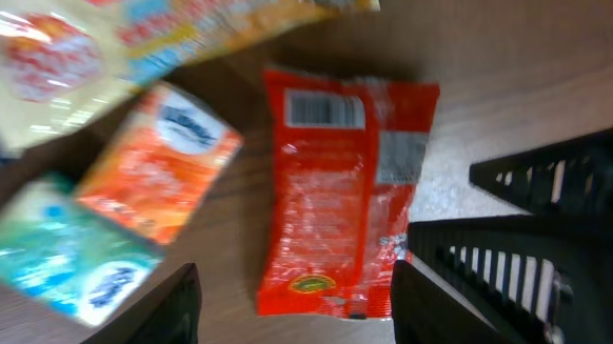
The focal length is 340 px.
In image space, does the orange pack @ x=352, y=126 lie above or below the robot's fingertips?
Above.
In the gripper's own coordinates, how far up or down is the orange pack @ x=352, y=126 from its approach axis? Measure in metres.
0.004 m up.
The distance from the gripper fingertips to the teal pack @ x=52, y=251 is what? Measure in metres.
0.144 m.
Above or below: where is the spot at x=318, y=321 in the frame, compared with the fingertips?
Below.
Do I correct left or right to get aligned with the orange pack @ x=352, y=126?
Right.
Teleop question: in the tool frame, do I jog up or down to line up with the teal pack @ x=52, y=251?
Down.
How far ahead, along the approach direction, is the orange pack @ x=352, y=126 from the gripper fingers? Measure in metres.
0.111 m.
